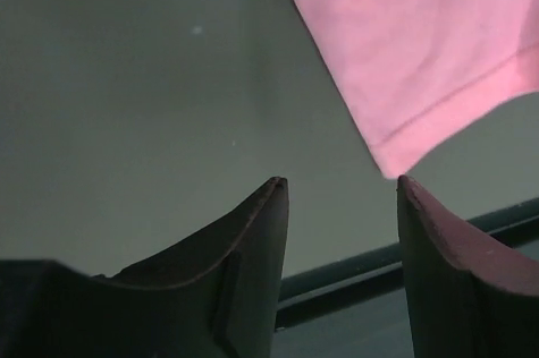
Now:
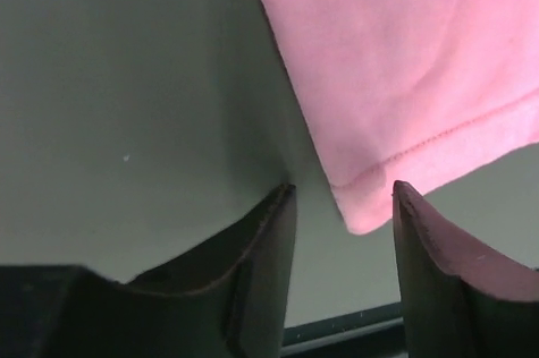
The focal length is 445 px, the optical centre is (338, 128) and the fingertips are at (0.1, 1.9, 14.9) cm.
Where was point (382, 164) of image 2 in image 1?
[402, 126]
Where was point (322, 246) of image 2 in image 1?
[366, 191]
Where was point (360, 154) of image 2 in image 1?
[386, 121]
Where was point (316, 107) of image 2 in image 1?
[351, 93]
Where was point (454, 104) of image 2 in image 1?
[449, 77]
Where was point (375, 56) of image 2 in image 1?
[387, 52]
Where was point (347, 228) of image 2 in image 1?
[383, 175]
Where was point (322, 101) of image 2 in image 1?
[355, 88]
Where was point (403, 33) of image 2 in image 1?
[404, 34]
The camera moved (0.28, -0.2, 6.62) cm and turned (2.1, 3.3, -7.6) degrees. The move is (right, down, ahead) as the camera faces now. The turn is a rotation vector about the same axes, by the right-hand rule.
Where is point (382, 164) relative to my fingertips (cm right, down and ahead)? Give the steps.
Same point in image 1: (402, 126)
Lens distortion: small
With the camera's turn undone = (402, 126) rotated by (-2.1, -3.3, 7.6) degrees = (375, 149)
Disparity in y = 149 − 164 = -15 px
Pixels from centre = 149 − 128 = 21 px
Depth = (focal length × move down − pixels from centre × move ahead) / disparity = (445 × (-0.2) − 21 × 6.62) / (-15) = (-89 − 139.02) / (-15) = -228.02 / (-15) = 15.2 cm
Right of the camera = (x − centre x) × depth / focal length = (382 − 338) × 15.2 / 445 = 1.5 cm
Down from the camera = (y − centre y) × depth / focal length = (164 − 128) × 15.2 / 445 = 1.2 cm
Offset = (right, down, depth) − fingertips = (1.5, 1.2, 15.2) − (0.1, 1.9, 14.9) = (1.4, -0.7, 0.3) cm
Between the fingers? maybe
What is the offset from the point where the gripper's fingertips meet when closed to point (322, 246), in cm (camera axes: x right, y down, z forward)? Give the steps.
Same point in image 1: (366, 191)
Lens distortion: small
With the camera's turn undone = (366, 191) rotated by (-2.1, -3.3, 7.6) degrees = (331, 209)
Disparity in y = 209 − 246 = -37 px
Pixels from centre = 209 − 128 = 81 px
Depth = (focal length × move down − pixels from centre × move ahead) / disparity = (445 × (-0.2) − 81 × 6.62) / (-37) = (-89 − 536.22) / (-37) = -625.22 / (-37) = 16.9 cm
Right of the camera = (x − centre x) × depth / focal length = (322 − 338) × 16.9 / 445 = -0.6 cm
Down from the camera = (y − centre y) × depth / focal length = (246 − 128) × 16.9 / 445 = 4.5 cm
Offset = (right, down, depth) − fingertips = (-0.6, 4.5, 16.9) − (0.1, 1.9, 14.9) = (-0.7, 2.6, 2.0) cm
Between the fingers? no
